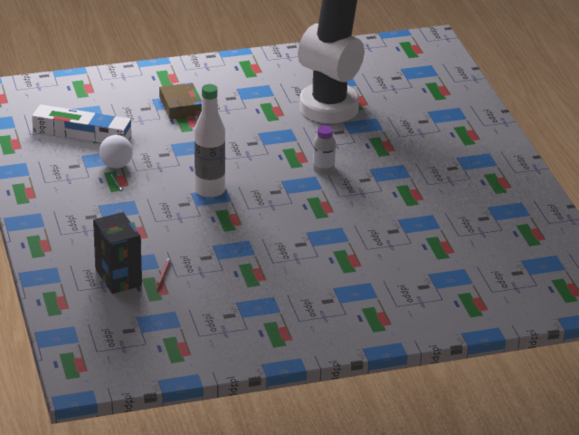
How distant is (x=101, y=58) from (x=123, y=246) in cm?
242.8

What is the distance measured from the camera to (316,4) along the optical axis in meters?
6.206

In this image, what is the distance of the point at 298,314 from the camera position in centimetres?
355.0

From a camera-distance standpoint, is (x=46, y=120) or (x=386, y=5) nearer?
(x=46, y=120)

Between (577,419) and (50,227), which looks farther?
(577,419)

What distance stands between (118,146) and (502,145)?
0.792 metres

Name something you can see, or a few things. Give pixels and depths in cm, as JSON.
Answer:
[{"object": "box", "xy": [118, 252], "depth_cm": 354.3}, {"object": "ball", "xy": [116, 151], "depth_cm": 389.2}]

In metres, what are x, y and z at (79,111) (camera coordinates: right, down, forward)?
(-0.433, -0.217, 4.036)

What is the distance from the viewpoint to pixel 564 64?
19.419 ft

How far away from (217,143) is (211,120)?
0.166ft

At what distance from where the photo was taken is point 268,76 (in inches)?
167.27

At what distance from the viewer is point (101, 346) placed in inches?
136.22

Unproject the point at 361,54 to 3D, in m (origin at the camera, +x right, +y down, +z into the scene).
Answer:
(0.149, -0.336, 4.061)

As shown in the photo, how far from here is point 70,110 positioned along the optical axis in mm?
4041

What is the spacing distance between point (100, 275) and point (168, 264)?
0.129 metres

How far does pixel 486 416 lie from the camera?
4.558 meters

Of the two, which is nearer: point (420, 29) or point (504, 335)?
point (504, 335)

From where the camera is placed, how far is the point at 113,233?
355.0 cm
